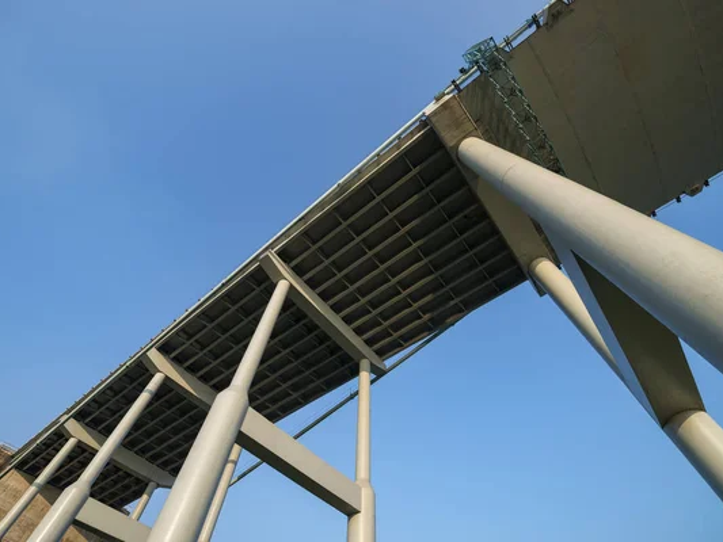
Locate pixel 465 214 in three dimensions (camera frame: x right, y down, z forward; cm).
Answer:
(392, -212, 1590)

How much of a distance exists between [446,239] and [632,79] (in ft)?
25.1

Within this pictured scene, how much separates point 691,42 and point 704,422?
10.0m

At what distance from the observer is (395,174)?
15312 millimetres

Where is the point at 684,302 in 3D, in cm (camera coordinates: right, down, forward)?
(301, 30, 399)

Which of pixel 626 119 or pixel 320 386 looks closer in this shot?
pixel 626 119

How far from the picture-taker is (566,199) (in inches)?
249

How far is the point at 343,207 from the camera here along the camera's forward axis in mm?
16114

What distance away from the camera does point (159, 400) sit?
2308 centimetres

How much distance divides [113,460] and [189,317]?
1357 centimetres

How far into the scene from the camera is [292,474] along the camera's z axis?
40.3 feet

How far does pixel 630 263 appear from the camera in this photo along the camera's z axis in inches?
187

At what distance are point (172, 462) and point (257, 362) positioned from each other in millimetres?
19009

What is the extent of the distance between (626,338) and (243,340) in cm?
1628

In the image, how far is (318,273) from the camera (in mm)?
17666

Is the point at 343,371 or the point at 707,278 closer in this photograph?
the point at 707,278

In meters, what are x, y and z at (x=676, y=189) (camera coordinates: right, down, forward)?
(10.71, -2.80, 14.54)

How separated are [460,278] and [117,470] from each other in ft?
86.0

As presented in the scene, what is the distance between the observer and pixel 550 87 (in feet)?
40.8

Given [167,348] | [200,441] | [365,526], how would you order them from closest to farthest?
[200,441]
[365,526]
[167,348]

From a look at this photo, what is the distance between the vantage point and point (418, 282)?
59.0ft

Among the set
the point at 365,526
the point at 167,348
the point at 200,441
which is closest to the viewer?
the point at 200,441

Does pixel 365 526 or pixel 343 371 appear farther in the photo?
pixel 343 371
